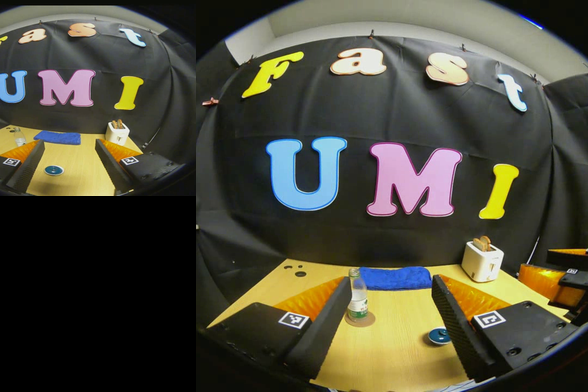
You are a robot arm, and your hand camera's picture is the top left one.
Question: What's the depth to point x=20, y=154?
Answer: Its depth is about 7.0 centimetres.

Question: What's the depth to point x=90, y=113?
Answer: Its depth is about 75.7 centimetres.

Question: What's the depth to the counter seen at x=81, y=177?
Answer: Its depth is about 34.1 centimetres.

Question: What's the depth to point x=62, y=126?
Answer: Its depth is about 75.9 centimetres.

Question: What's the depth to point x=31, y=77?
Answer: Its depth is about 63.3 centimetres.

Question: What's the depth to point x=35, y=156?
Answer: Its depth is about 8.4 centimetres.

